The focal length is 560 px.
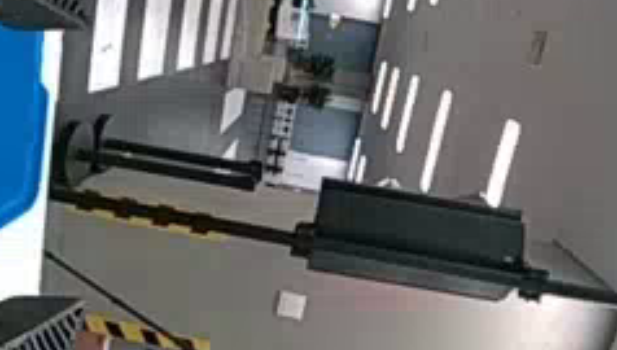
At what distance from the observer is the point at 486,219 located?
1.951 metres

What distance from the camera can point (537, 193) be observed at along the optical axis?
12.677ft

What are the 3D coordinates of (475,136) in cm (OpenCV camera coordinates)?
(157.7, -37.2, 539.6)

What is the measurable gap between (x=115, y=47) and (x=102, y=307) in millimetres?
1361

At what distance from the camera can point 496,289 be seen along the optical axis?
192.3 cm

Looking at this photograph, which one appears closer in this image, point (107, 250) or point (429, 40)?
point (107, 250)

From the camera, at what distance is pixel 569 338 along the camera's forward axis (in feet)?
8.979

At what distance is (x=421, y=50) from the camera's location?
7841mm

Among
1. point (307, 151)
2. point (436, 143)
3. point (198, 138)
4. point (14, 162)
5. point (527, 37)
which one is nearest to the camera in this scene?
point (14, 162)

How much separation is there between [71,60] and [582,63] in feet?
9.829

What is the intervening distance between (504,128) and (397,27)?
13.977 feet

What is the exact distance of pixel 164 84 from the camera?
3985mm

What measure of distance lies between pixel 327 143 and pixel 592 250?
6.233m

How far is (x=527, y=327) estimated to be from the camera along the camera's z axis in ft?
8.968

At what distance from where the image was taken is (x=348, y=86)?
29.493 feet

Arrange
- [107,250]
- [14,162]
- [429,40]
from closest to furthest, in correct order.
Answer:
[14,162]
[107,250]
[429,40]

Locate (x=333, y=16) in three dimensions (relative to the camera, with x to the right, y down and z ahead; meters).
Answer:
(0.374, -2.497, 8.817)

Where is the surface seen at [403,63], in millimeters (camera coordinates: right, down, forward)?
(1388, -1658, 8362)

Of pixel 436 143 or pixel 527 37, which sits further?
pixel 436 143

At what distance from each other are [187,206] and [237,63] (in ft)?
14.077

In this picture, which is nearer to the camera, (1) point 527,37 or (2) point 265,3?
(1) point 527,37

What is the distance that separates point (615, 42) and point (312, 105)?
599.9 centimetres

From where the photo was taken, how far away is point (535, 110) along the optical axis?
415.1cm
